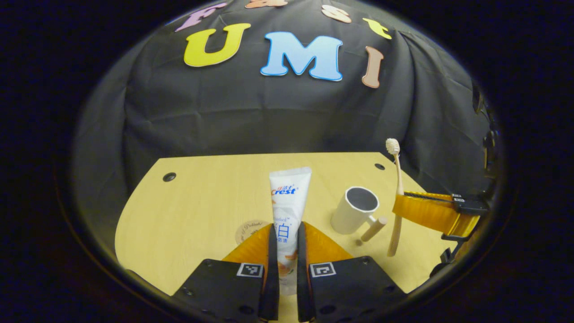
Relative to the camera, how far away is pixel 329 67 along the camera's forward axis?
0.537 m

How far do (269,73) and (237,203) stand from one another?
25.10 inches

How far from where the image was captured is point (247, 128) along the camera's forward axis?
67.6cm

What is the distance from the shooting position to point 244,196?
16.14 inches

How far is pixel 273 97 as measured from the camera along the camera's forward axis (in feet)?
2.004

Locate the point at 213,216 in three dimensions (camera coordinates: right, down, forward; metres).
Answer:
(-0.193, 0.154, 0.325)

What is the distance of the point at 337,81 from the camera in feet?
1.912

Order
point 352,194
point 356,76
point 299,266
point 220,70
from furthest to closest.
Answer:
1. point 356,76
2. point 220,70
3. point 352,194
4. point 299,266

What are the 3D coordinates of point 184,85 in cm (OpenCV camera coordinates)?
(-51.4, -46.0, 47.3)

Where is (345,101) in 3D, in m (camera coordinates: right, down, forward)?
(0.313, -0.387, 0.648)

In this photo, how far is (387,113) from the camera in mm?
700

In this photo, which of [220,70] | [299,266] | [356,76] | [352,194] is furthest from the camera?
[356,76]

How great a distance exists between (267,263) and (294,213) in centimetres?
5.2

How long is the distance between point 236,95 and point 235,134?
8.97 inches

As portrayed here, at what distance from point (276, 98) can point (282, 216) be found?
651 mm

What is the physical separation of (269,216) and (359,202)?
23.0 centimetres

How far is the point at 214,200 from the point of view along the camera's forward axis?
0.379m

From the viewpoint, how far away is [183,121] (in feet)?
1.893

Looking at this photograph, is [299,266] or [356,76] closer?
[299,266]

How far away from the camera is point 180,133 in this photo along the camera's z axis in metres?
0.609

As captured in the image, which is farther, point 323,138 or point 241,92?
point 323,138

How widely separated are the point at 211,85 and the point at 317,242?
0.766 meters
